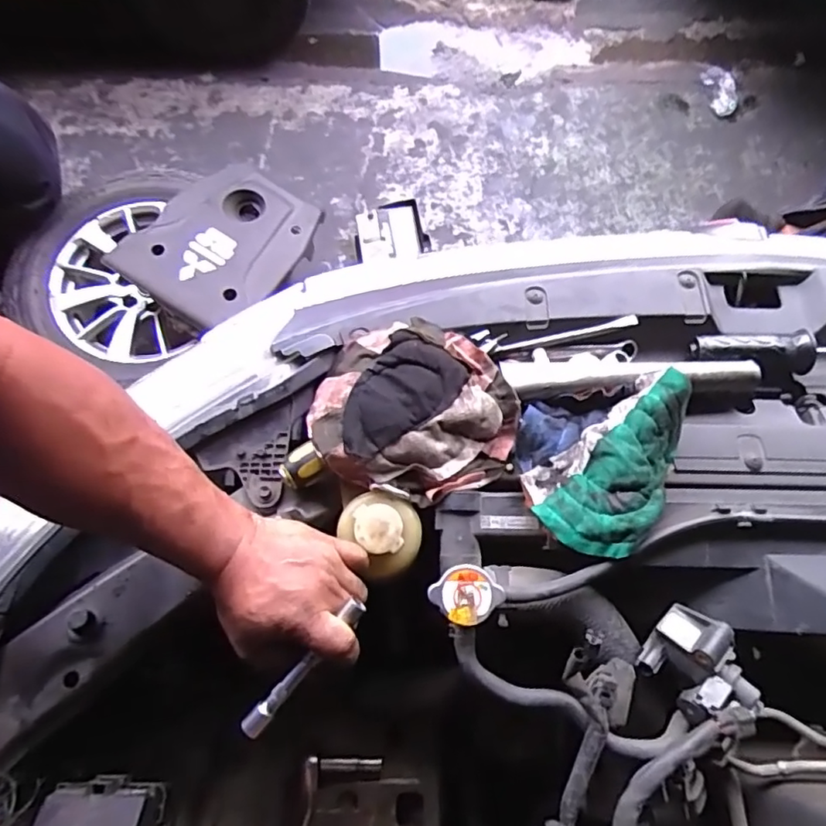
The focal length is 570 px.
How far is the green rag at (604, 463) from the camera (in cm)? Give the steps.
Endpoints: (683, 374), (562, 544)
Real size ≈ 17.9 cm
Size in pixels = √((683 − 562)² + (544 − 374)²) = 209 px
Distance = focal length × real size ÷ size in pixels = 570 × 17.9 ÷ 209 = 48.8 cm
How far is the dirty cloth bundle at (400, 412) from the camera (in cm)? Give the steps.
Endpoints: (307, 413), (521, 412)
Real size ≈ 19.2 cm
Size in pixels = √((521 − 307)² + (413 − 412)²) = 214 px
Distance = focal length × real size ÷ size in pixels = 570 × 19.2 ÷ 214 = 51.1 cm
